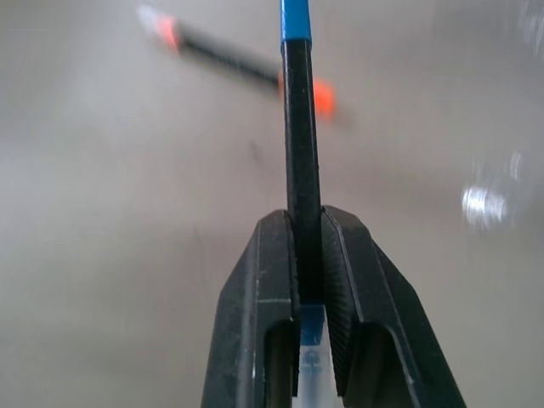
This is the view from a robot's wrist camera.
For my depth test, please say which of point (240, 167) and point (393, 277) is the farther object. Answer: Point (240, 167) is further away.
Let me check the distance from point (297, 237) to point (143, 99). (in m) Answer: I get 0.171 m.
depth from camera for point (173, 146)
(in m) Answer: 0.189 m.
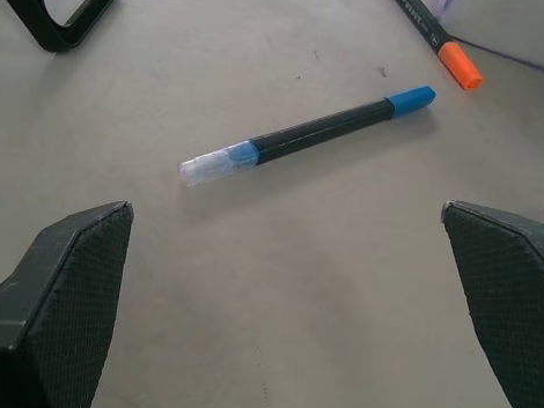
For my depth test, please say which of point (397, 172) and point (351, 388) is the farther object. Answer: Point (397, 172) is further away.
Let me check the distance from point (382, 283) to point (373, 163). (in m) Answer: I get 0.057 m.
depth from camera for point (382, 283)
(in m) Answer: 0.165 m.
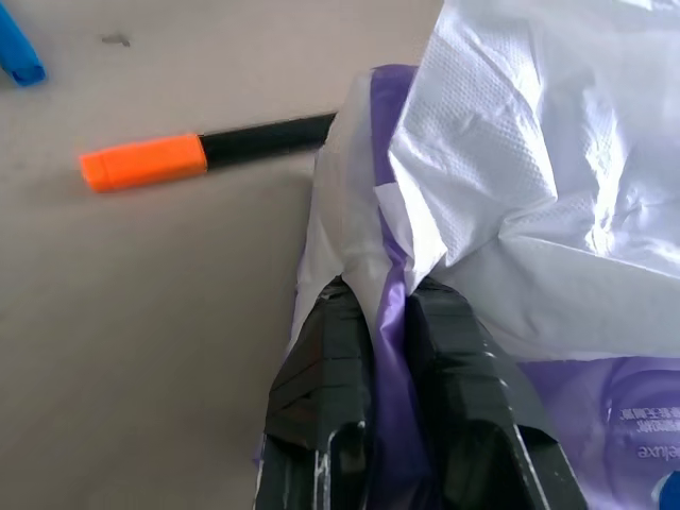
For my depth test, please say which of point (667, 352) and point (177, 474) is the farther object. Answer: Point (177, 474) is further away.
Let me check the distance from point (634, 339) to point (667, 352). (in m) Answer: I get 0.006 m.
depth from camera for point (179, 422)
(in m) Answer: 0.104 m.
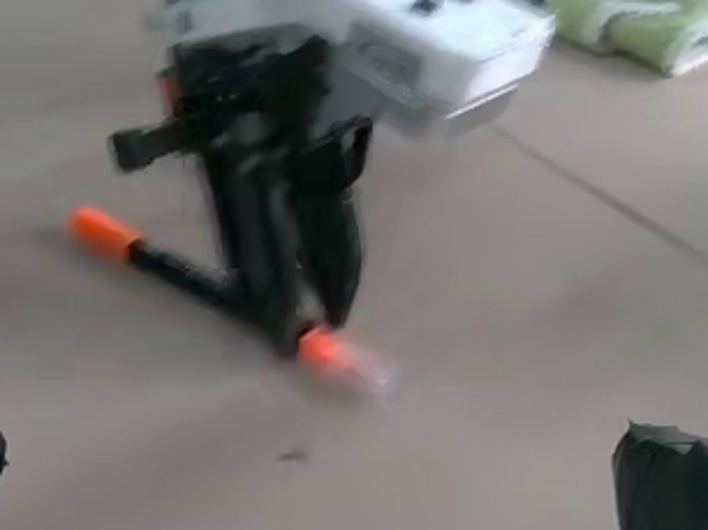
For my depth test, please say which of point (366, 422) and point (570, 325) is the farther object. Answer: Point (570, 325) is further away.
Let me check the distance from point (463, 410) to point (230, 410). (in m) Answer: I get 0.072 m.
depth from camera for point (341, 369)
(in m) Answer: 0.292 m.
